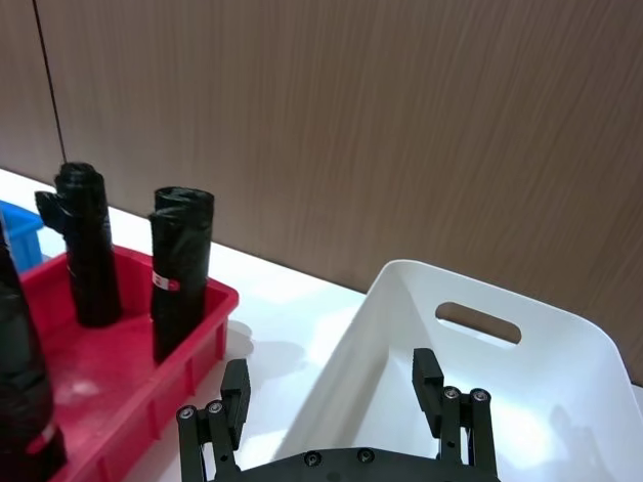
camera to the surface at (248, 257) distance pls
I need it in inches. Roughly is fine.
22 in
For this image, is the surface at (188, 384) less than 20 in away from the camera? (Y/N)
Y
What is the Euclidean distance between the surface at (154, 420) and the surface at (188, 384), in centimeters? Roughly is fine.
5 cm
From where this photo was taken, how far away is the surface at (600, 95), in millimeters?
339 mm
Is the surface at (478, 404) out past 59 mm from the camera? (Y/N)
Y
